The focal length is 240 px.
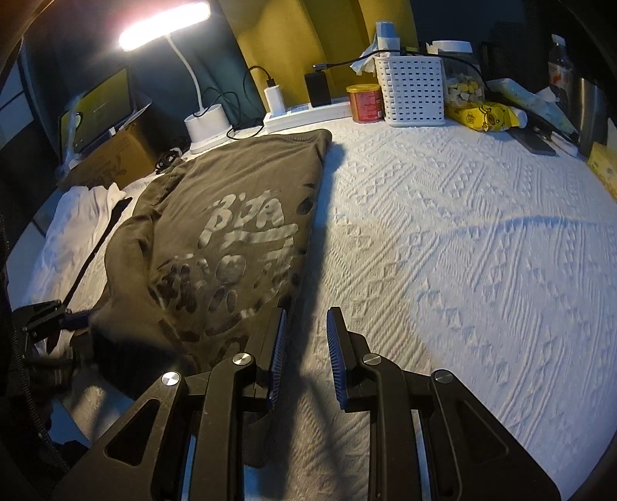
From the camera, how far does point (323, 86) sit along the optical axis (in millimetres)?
349

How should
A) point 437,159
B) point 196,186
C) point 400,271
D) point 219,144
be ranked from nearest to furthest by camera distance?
point 400,271, point 437,159, point 196,186, point 219,144

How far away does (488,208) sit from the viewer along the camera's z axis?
16.5 cm

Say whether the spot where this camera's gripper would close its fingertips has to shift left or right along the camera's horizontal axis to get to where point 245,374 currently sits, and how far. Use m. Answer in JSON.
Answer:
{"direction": "left", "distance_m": 0.021}

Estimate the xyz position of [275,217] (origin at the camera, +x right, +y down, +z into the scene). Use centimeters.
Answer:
(-2.5, -2.9, 19.8)

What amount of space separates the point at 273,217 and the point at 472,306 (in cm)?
16.7

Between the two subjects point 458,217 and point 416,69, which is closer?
point 458,217

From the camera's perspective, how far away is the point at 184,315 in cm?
15.2

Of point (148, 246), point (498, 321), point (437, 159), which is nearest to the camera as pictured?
point (498, 321)

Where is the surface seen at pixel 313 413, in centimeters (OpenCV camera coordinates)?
(0.5, 8.8, 10.8)

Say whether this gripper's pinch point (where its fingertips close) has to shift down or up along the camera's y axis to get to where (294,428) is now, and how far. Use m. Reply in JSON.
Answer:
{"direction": "down", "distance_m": 0.059}

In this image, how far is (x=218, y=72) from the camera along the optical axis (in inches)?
14.43

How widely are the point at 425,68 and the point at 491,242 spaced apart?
0.266 m

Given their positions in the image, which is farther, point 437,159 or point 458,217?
point 437,159

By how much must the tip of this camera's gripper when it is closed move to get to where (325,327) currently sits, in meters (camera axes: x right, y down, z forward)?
(0.011, 0.010, 0.014)

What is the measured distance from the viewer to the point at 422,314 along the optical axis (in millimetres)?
130

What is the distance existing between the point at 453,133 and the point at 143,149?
0.591 m

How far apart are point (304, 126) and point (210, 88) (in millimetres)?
237

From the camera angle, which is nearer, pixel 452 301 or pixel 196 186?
pixel 452 301

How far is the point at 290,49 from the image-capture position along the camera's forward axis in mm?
318

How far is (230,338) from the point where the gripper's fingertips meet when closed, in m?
0.053

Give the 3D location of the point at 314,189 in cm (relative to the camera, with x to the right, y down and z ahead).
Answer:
(0.8, -5.9, 21.5)

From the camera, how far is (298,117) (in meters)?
0.383

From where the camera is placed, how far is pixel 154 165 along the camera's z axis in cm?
44.5

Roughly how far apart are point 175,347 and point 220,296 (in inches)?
1.96

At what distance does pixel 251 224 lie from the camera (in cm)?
19.9

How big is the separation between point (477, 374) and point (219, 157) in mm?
361
